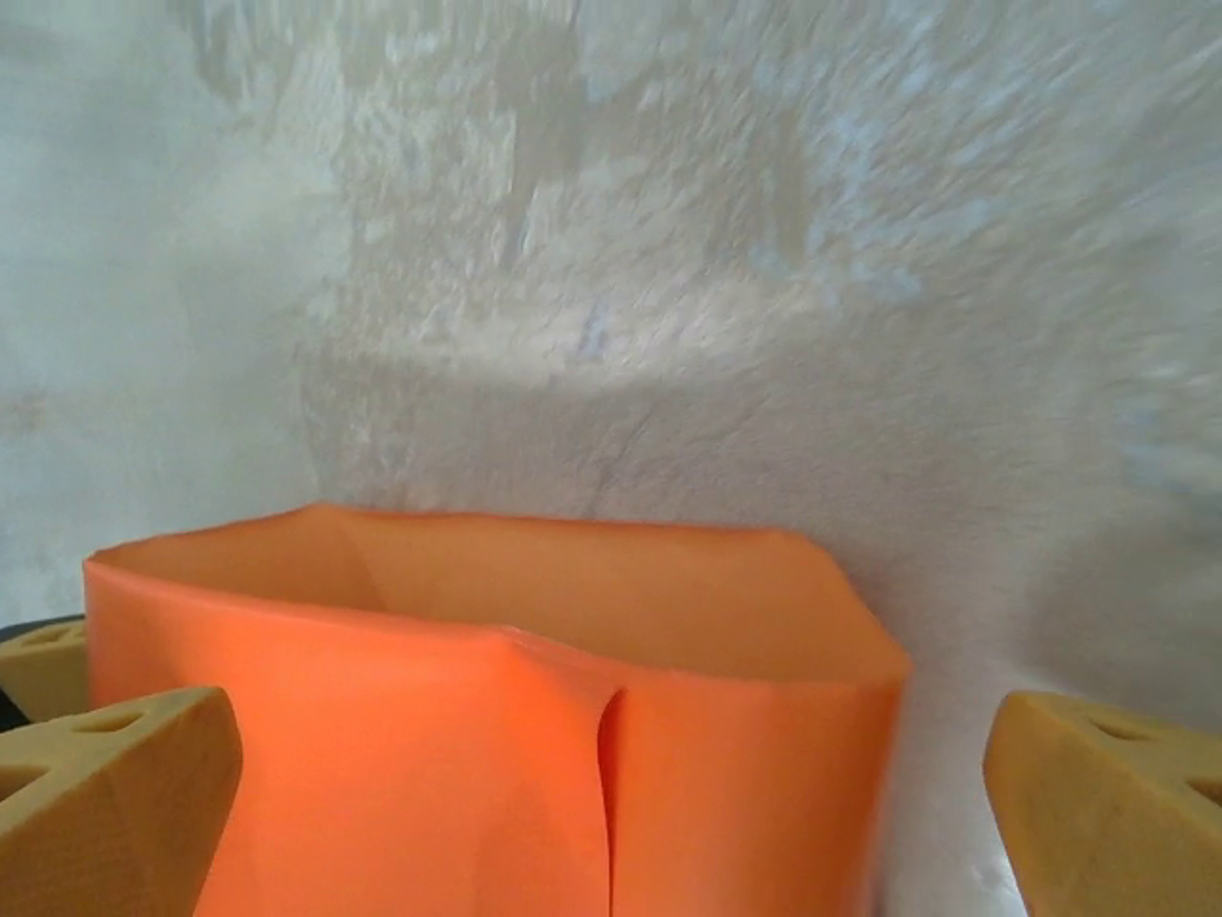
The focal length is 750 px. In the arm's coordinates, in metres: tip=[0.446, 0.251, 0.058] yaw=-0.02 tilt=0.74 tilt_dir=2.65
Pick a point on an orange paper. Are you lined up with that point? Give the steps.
Orange paper: at (506, 717)
Spot straight below the gripper: (628, 715)
Gap right in the image ≈ -0.021 m
Gap up in the image ≈ -0.006 m
Image right, in the arm's axes = (cos(yaw), sin(yaw)) = (cos(-0.02), sin(-0.02)) = (1.000, -0.020)
Image up, in the arm's axes = (-sin(yaw), cos(yaw)) = (0.020, 1.000)
Move = gap right × image right + gap up × image up = -0.021 × (1.000, -0.020) + (-0.006) × (0.020, 1.000) = (-0.021, -0.006) m
Goal = tip + move = (0.446, 0.251) + (-0.021, -0.006) = (0.425, 0.245) m
Distance to move = √((-0.021)² + (-0.006)²) = 0.022 m
Lined up (within 0.02 m)? 0.022 ≥ 0.02, so no
